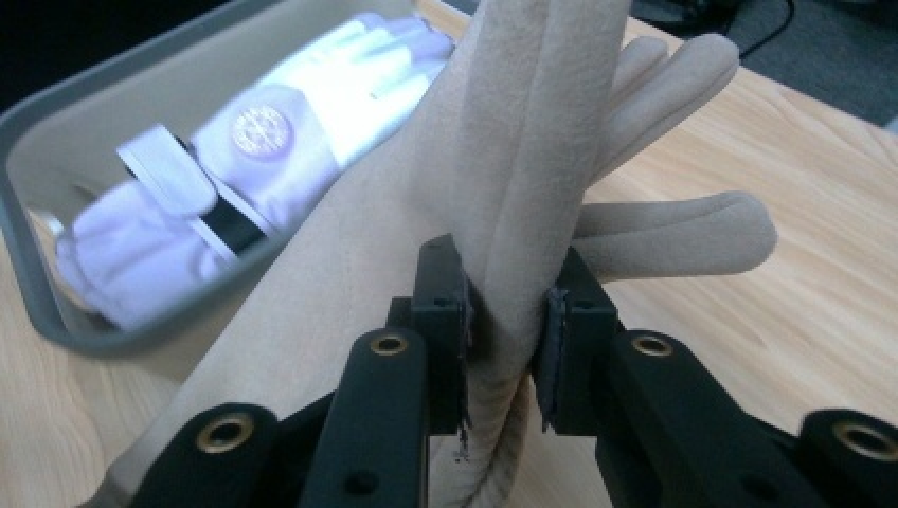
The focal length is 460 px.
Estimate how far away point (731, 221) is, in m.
0.10
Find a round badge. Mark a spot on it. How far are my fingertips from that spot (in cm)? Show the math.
Where the fingertips would meet: pixel (484, 280), depth ≈ 11.2 cm
Round badge: pixel (259, 128), depth ≈ 22.2 cm
Ahead = object depth - fingertip depth = 22.2 - 11.2 = 11.0 cm
Right of the fingertips ≈ -10.0 cm
Down from the fingertips ≈ -6.7 cm
Straight-line distance = √(ahead² + right² + down²) = √(11.0² + (-10.0)² + (-6.7)²) = 16.3 cm
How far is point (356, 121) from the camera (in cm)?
23.8
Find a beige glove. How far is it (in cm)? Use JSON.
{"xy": [522, 130], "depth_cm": 7.5}
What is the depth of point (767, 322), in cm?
23.7
